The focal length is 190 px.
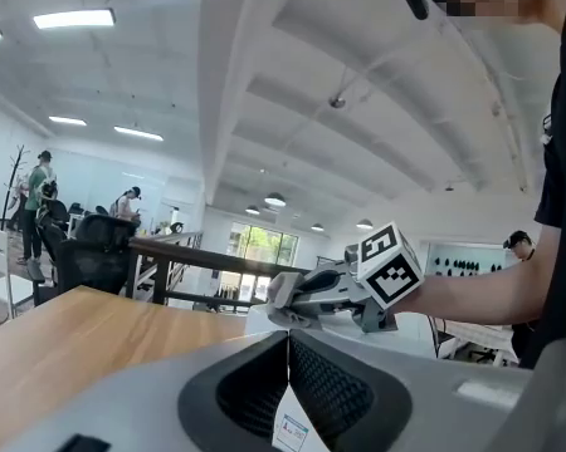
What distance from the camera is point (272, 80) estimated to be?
9.431 ft

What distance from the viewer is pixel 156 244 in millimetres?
837

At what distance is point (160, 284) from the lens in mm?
825

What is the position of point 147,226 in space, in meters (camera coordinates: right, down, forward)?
(-3.668, -0.010, 4.581)

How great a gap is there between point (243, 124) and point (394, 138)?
3.399m

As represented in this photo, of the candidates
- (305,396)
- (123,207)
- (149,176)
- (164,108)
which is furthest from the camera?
(149,176)

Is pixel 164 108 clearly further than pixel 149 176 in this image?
No

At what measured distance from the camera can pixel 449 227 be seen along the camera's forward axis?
421.0cm

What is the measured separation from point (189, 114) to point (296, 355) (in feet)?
17.055

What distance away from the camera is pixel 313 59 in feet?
7.450

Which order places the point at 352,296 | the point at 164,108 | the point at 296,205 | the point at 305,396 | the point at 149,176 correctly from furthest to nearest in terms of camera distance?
the point at 296,205 → the point at 149,176 → the point at 164,108 → the point at 352,296 → the point at 305,396

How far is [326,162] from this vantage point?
16.307 ft

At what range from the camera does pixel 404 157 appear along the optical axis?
13.006 ft

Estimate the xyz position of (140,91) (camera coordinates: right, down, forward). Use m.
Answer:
(-3.158, -3.007, 3.160)

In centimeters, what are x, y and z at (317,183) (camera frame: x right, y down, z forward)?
(109.6, -135.2, 593.9)

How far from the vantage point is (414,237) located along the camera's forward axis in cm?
493.3

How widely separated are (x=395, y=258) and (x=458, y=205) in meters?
6.111

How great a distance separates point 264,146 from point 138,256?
4.277 meters

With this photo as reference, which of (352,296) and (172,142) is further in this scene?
(172,142)

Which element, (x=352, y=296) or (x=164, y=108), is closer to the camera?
(x=352, y=296)

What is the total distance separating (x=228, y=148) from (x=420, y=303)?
577.1 centimetres

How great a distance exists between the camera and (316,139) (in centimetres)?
422.5

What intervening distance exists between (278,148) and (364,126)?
2069mm
